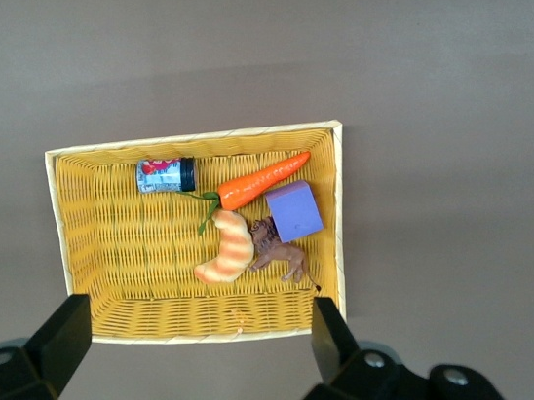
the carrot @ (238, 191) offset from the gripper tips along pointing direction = 35.8 centimeters
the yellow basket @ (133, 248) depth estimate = 57.2 centimeters
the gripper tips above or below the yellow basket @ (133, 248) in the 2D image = below
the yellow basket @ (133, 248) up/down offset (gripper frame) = down by 11.0 centimeters
